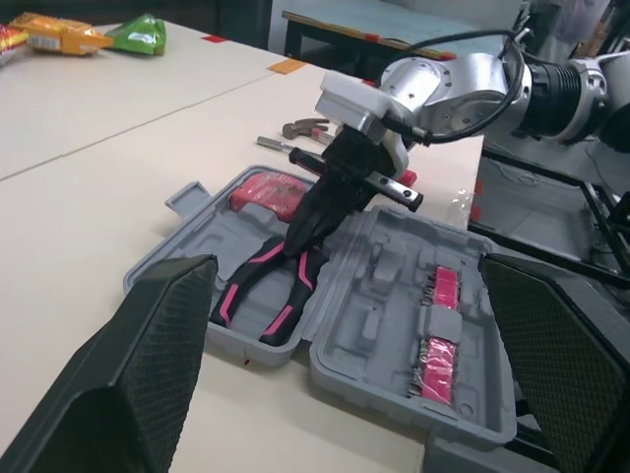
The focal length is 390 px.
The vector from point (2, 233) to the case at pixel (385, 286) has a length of 11.2 inches.
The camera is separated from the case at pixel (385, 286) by 11.5 inches.
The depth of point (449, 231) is 14.1 inches.
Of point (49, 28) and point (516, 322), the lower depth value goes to point (516, 322).
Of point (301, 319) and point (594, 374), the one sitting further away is point (301, 319).
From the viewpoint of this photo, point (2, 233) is 11.0 inches away.
